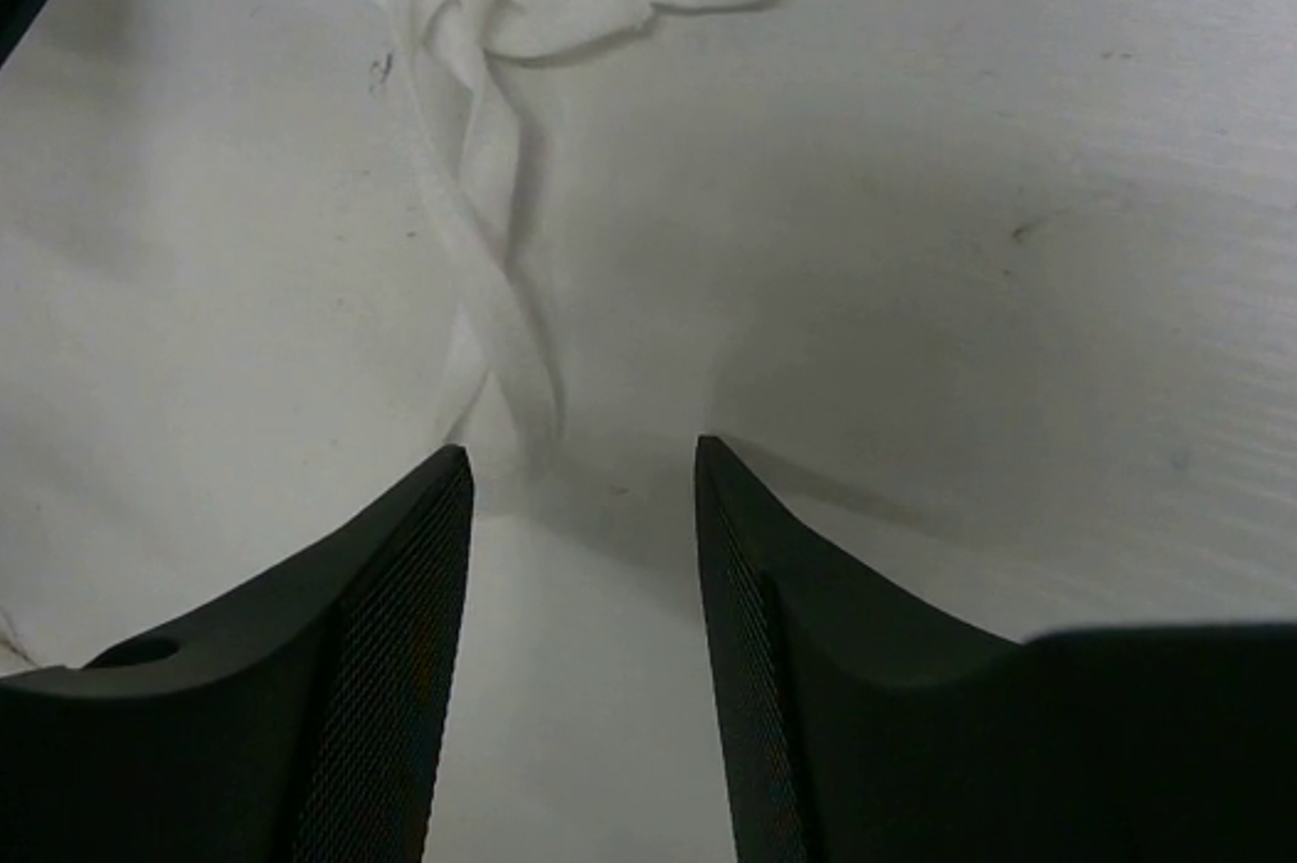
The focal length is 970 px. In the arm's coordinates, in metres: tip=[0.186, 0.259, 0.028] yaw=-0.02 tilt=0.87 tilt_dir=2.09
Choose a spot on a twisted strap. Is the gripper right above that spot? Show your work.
Twisted strap: pixel (467, 178)
Spot straight below the gripper: (617, 445)
Error right in the image ≈ -0.027 m
Error up in the image ≈ 0.043 m
Image right, in the arm's axes = (cos(yaw), sin(yaw)) = (cos(-0.02), sin(-0.02)) = (1.000, -0.020)
Image up, in the arm's axes = (-sin(yaw), cos(yaw)) = (0.020, 1.000)
Move = error right * image right + error up * image up = -0.027 * (1.000, -0.020) + 0.043 * (0.020, 1.000) = (-0.026, 0.044) m
Goal = tip + move = (0.186, 0.259) + (-0.026, 0.044) = (0.160, 0.303) m
Distance to move = sqrt((-0.026)^2 + 0.044^2) = 0.051 m
Lined up (within 0.02 m)? 0.051 >= 0.02, so no
